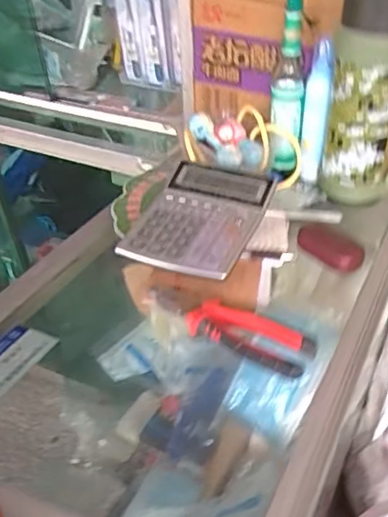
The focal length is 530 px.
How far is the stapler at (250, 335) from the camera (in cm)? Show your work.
Edges: (189, 310), (309, 363)
Physical span ≈ 13.1 cm
Span in the image = sqrt((309 - 189)^2 + (363 - 310)^2) = 131 px
Distance = focal length * physical span / span in the image = 530 * 13.1 / 131 = 53.0 cm
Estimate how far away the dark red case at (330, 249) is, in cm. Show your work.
Edges: (299, 228), (361, 266)
Physical span ≈ 8.8 cm
Span in the image = sqrt((361 - 299)^2 + (266 - 228)^2) = 73 px
Distance = focal length * physical span / span in the image = 530 * 8.8 / 73 = 63.9 cm
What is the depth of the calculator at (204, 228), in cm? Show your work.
Edges: (115, 252), (274, 184)
Physical span ≈ 21.2 cm
Span in the image = sqrt((274 - 115)^2 + (252 - 184)^2) = 173 px
Distance = focal length * physical span / span in the image = 530 * 21.2 / 173 = 64.9 cm
